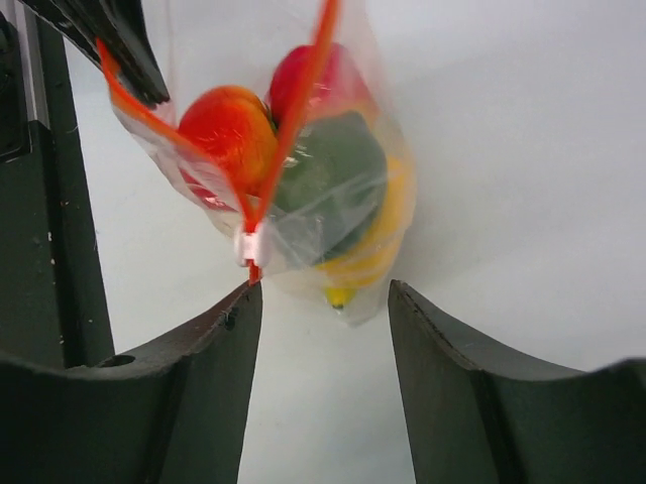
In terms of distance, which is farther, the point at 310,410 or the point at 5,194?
the point at 5,194

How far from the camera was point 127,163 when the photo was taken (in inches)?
15.89

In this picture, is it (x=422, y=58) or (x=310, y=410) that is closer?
(x=310, y=410)

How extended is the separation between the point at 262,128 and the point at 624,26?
1.424ft

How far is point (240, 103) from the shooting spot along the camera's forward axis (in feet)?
0.77

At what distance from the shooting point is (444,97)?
0.40m

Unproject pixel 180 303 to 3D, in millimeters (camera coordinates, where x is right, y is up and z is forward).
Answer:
(-130, -51, 347)

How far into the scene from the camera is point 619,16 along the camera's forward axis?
0.42 meters

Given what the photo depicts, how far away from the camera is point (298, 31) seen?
1.473 ft

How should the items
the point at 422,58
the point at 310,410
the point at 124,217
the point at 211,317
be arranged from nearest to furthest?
1. the point at 211,317
2. the point at 310,410
3. the point at 124,217
4. the point at 422,58

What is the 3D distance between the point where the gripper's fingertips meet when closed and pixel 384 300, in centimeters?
19.3

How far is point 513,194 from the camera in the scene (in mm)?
360

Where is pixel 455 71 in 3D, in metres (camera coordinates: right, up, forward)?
(0.136, 0.184, 0.415)

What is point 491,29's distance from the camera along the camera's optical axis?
1.418 feet

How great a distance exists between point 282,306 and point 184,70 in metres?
0.30

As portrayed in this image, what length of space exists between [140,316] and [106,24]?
0.25 m

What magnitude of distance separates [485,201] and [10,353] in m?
0.44

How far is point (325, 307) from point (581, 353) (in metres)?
0.21

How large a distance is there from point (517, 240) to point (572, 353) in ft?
0.33

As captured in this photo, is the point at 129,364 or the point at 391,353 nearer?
the point at 129,364

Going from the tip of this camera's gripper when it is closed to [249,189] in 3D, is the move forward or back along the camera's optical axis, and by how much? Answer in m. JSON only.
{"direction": "forward", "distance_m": 0.075}

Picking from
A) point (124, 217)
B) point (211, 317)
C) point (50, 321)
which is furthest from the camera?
point (124, 217)

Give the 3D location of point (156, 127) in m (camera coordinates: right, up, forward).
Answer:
(-0.073, 0.050, 0.168)

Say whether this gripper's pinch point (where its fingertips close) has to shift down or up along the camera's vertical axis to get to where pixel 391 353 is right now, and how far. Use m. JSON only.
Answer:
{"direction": "down", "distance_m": 0.071}

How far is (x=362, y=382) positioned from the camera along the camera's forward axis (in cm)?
31.2

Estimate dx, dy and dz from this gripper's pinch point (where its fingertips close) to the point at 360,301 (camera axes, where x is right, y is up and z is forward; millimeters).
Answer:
(29, -32, 185)

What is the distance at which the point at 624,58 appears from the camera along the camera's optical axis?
0.41m
